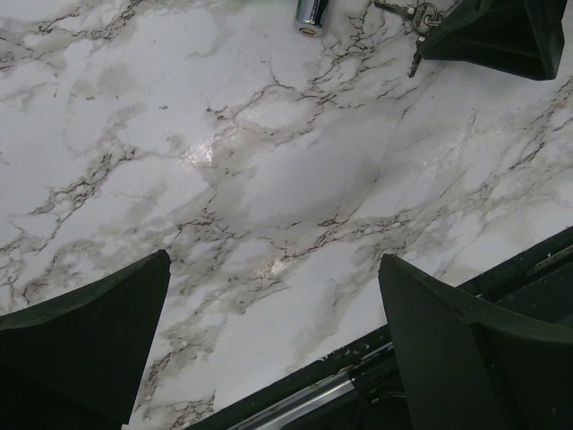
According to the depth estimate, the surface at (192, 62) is 9.8 in from the camera.
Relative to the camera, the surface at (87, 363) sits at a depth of 3.5 in.
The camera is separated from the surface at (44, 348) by 2.9 in.
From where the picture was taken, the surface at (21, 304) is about 11.5 in away.
